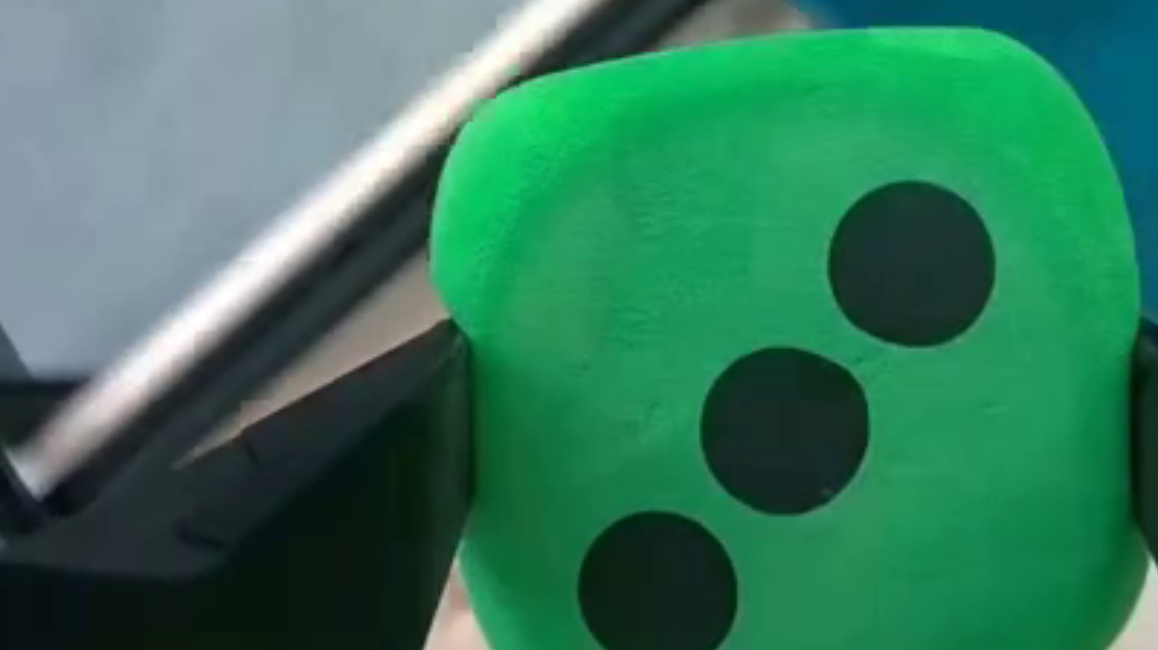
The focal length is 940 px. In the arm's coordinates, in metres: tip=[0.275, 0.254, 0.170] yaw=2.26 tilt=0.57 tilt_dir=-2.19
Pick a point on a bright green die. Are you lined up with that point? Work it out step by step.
Bright green die: pixel (787, 396)
Going straight down, the gripper lands at: (800, 351)
Gap right in the picture ≈ -0.001 m
Gap up in the picture ≈ -0.004 m
Picture right, in the arm's axes = (cos(yaw), sin(yaw)) = (cos(2.26), sin(2.26)) = (-0.636, 0.772)
Picture up, in the arm's axes = (-sin(yaw), cos(yaw)) = (-0.772, -0.636)
Move = gap right × picture right + gap up × picture up = -0.001 × (-0.636, 0.772) + (-0.004) × (-0.772, -0.636) = (0.004, 0.002) m
New position = tip + move = (0.275, 0.254) + (0.004, 0.002) = (0.279, 0.256) m
Distance to move = √(0.004² + 0.002²) = 0.004 m
Lined up (within 0.02 m)? 0.004 < 0.02, so yes
